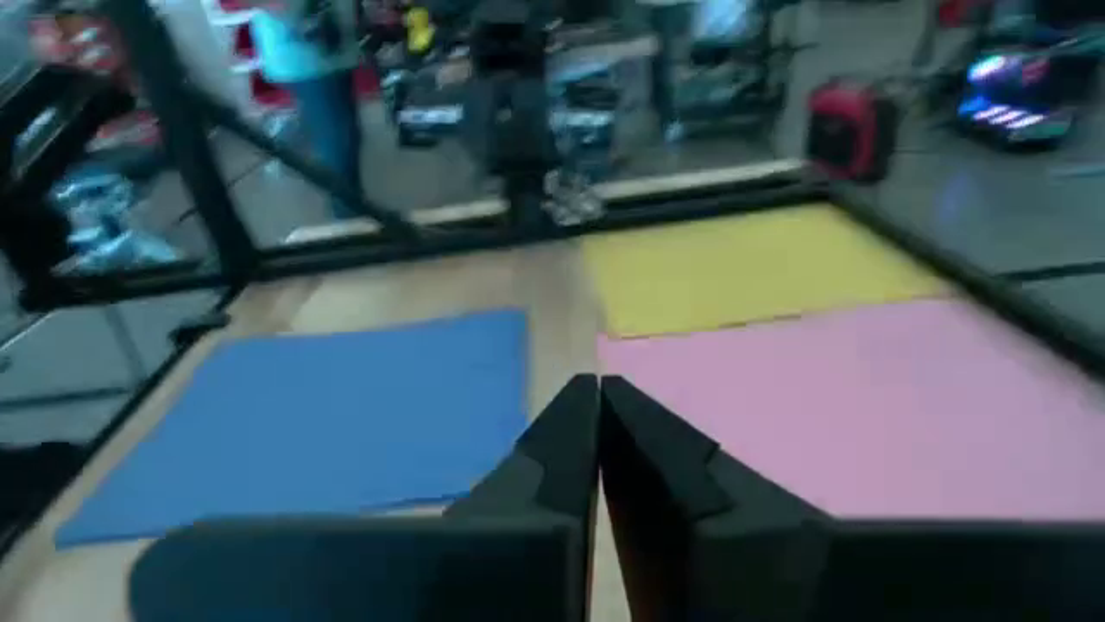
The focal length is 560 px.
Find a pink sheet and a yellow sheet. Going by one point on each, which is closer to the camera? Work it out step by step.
Pink sheet: pixel (895, 406), depth ~ 35.3 cm
Yellow sheet: pixel (703, 275), depth ~ 54.1 cm
Compare the depths: 35.3 < 54.1
Answer: pink sheet
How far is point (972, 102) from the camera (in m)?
2.20
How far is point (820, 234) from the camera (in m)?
0.58
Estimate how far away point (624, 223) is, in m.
0.66
